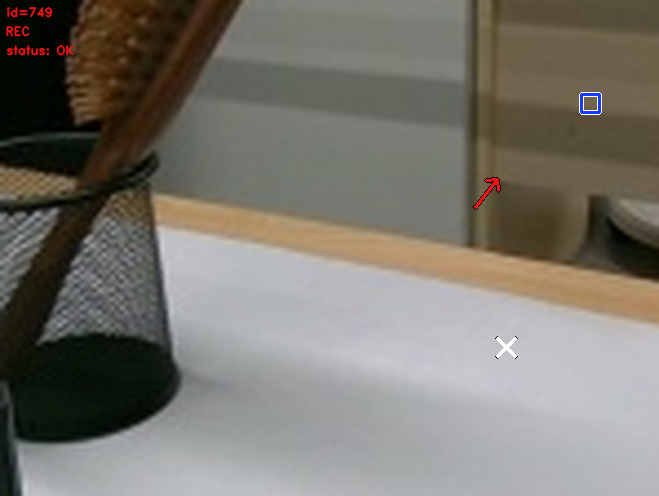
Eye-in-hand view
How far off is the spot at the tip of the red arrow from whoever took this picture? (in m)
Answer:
roughly 1.63 m
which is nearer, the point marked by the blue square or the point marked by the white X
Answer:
the point marked by the white X
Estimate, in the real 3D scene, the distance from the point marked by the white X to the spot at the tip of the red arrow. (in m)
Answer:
roughly 1.23 m
